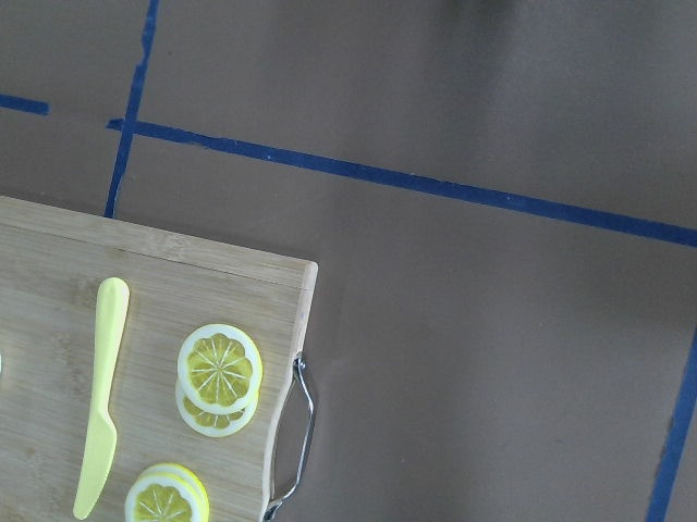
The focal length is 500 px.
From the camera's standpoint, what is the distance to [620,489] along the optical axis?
0.302m

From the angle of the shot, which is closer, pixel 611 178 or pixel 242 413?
pixel 611 178

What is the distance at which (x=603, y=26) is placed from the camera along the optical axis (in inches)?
12.01

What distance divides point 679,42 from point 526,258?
154 mm

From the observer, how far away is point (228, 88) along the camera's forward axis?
13.95 inches

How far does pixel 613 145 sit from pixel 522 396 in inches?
6.43

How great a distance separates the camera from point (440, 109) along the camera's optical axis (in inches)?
12.77

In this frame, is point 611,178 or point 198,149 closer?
point 611,178

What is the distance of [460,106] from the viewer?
0.322m

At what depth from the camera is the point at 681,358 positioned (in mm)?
296

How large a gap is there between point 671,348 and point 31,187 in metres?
0.458

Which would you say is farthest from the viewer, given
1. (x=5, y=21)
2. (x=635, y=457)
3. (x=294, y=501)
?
(x=5, y=21)

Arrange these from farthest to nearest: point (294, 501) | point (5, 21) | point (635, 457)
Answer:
point (5, 21)
point (294, 501)
point (635, 457)

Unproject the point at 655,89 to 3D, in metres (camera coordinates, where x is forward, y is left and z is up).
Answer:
(0.299, -0.182, 0.101)

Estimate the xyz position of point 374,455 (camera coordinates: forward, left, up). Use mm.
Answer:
(332, -16, -129)

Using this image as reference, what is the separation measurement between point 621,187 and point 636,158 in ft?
0.063

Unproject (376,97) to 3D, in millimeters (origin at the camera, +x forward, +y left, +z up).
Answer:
(333, -17, 107)

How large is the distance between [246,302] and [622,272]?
9.26 inches

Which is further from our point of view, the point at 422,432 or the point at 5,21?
the point at 5,21

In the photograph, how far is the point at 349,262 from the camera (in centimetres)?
33.6

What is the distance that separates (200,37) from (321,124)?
11.2cm

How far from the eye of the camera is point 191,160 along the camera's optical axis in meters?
0.360

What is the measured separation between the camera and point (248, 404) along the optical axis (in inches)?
12.90
